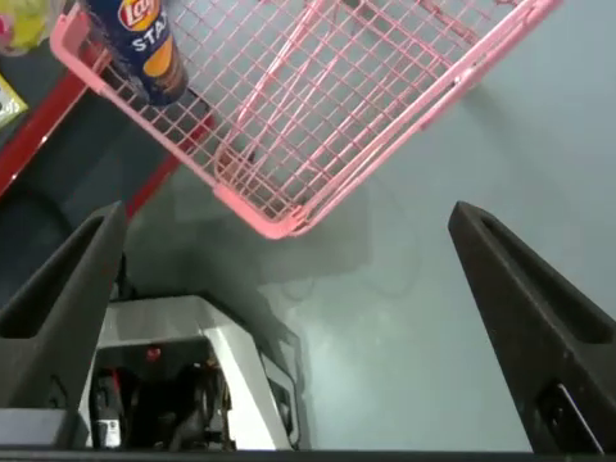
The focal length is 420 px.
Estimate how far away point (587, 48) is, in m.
0.957
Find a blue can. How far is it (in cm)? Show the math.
Location: (140, 53)
Endpoints: (114, 58), (170, 26)
Apparent size = √((170 - 114)² + (58 - 26)²) = 64 px
Physical size ≈ 6.2 cm
Distance = focal length × physical size / apparent size = 420 × 6.2 / 64 = 40.7 cm
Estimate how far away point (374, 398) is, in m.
1.047
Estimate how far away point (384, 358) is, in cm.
104.0
